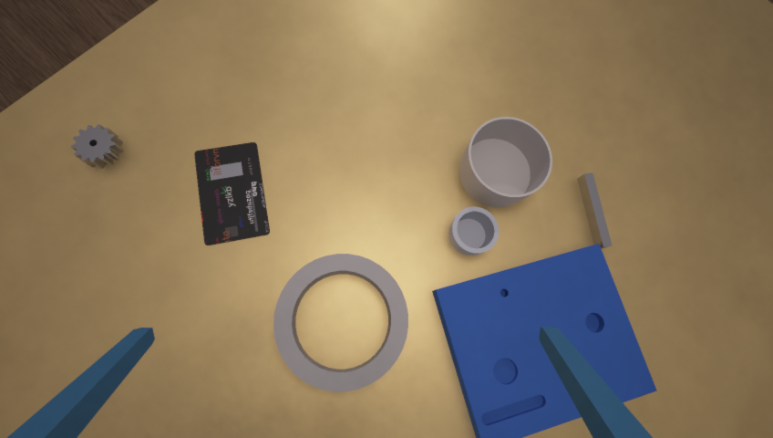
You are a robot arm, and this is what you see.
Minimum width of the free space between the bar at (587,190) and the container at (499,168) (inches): 1.8
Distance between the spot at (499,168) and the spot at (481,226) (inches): 2.3
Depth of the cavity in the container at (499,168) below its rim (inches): 1.4
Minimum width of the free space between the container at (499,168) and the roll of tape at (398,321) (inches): 4.1
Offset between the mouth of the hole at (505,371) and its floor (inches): 0.2
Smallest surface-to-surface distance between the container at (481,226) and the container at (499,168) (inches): 0.4
